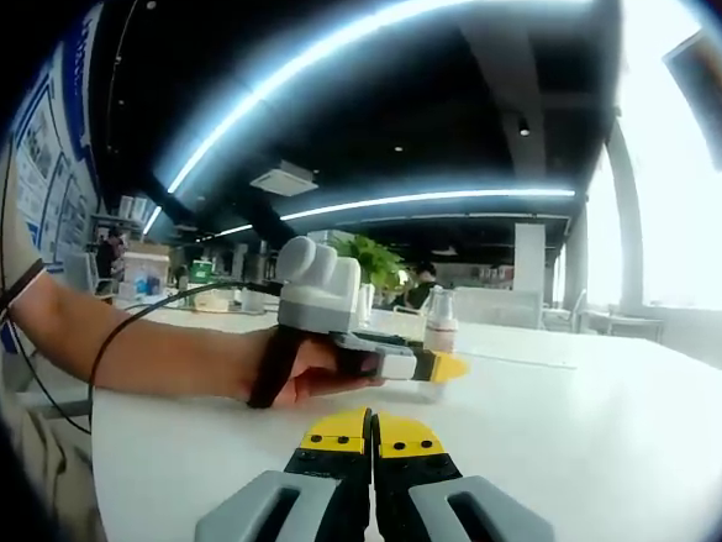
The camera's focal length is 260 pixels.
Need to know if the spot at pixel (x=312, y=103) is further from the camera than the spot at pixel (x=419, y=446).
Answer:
yep
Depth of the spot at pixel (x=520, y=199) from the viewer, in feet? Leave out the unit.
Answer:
12.6
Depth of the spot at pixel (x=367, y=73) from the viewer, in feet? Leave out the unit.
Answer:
6.4
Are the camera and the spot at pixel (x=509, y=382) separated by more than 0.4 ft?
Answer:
yep
